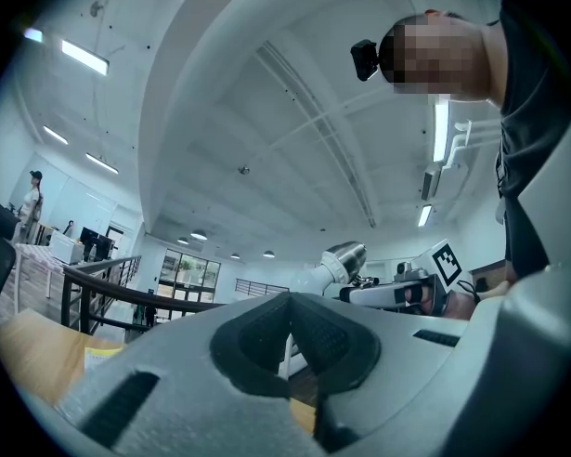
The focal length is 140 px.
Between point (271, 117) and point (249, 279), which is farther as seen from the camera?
point (249, 279)

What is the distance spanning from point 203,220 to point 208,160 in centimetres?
413.5

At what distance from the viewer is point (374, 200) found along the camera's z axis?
11.818 ft

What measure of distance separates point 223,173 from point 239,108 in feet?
6.617

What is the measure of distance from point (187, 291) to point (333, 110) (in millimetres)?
10176

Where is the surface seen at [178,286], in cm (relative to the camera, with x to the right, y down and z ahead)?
(-624.1, 343.3, 678.8)

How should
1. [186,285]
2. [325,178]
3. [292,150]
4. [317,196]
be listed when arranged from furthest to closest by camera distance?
[186,285] > [317,196] > [325,178] > [292,150]

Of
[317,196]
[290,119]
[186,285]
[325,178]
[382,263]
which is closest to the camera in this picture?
[290,119]

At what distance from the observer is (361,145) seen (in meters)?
2.264

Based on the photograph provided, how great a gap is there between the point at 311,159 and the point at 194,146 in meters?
2.863

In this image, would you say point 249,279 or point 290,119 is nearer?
point 290,119

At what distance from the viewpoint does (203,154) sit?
9.950ft

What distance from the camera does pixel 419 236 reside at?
3977 mm

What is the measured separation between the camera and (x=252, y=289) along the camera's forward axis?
7416 millimetres

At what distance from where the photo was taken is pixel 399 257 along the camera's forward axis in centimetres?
426.8

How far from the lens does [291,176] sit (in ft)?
11.584

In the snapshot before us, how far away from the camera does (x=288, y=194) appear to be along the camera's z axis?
4272 millimetres

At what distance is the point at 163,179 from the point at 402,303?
5.959 metres

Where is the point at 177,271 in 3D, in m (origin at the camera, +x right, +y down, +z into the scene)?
(-6.220, 2.533, 6.835)

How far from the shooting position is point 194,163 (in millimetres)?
3288

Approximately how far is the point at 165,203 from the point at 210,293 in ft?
19.716

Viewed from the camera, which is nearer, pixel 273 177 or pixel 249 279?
pixel 273 177

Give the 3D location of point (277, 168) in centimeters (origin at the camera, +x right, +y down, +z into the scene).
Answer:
(-21.3, -149.7, 332.0)
